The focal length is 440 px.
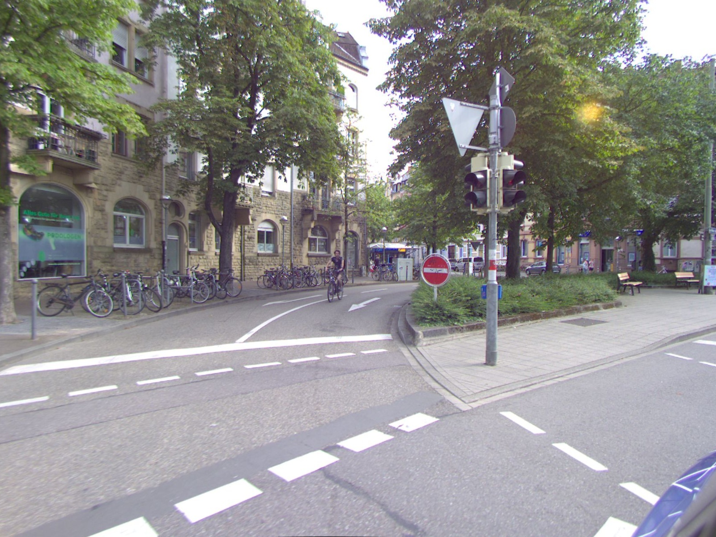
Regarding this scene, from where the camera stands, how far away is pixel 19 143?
13038 millimetres

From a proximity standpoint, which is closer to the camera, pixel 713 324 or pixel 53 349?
pixel 53 349

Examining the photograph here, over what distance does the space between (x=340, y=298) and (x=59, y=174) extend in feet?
34.7

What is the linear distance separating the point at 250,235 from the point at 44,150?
531 inches

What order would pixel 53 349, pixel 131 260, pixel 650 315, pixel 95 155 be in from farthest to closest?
pixel 131 260
pixel 95 155
pixel 650 315
pixel 53 349

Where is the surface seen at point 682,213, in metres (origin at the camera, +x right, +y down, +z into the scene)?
(17.76, -2.94, 25.56)

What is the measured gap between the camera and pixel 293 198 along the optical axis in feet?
96.5

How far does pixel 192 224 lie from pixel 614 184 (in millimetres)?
20274

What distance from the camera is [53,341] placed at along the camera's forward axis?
718 centimetres

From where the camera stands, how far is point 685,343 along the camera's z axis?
28.4 feet

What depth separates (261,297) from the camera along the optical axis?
1714 cm

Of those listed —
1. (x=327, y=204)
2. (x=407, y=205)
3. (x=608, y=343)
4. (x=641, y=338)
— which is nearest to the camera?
(x=608, y=343)

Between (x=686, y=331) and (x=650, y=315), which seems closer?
(x=686, y=331)

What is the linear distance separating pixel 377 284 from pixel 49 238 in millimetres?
16010

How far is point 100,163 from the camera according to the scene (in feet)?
54.0

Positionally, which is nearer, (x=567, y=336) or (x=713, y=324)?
(x=567, y=336)

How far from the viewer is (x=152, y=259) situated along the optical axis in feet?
62.9

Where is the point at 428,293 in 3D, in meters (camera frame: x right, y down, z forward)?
(1.52, 0.52, 9.73)

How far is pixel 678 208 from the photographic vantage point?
2616 cm

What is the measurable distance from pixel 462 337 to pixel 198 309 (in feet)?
25.4

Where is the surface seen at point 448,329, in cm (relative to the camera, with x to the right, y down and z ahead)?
(174, 113, 876)

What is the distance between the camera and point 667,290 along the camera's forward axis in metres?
20.1

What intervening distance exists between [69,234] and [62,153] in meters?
2.88
